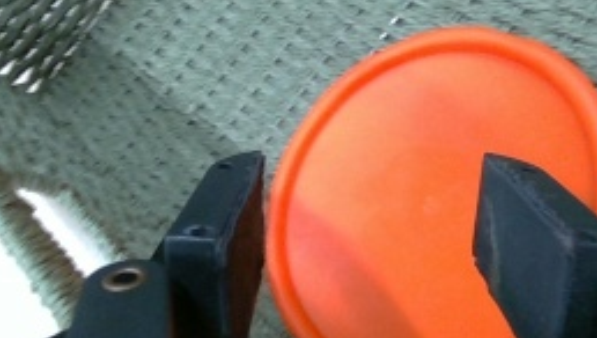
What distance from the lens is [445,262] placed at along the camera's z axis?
18.9 centimetres

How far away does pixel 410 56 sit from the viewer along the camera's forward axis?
0.714ft

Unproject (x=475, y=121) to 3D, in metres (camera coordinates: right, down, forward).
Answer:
(0.071, -0.019, 0.199)

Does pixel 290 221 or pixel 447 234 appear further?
pixel 290 221

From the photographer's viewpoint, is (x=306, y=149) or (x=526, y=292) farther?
(x=306, y=149)

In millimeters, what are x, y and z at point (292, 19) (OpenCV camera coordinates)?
(-3, -84, 281)

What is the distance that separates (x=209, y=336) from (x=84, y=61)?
1.016ft

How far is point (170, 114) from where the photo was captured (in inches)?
11.76

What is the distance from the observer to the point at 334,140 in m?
0.225

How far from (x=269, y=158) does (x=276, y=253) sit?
0.061 meters

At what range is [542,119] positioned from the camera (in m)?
0.186

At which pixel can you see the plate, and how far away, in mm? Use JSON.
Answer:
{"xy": [445, 223], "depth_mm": 193}

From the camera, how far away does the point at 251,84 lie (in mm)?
281

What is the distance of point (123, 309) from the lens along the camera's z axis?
0.207 feet

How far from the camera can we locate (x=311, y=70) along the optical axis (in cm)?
26.7

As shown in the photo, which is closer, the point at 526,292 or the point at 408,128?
the point at 526,292

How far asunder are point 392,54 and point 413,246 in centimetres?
8.4

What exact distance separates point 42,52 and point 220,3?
0.400 feet
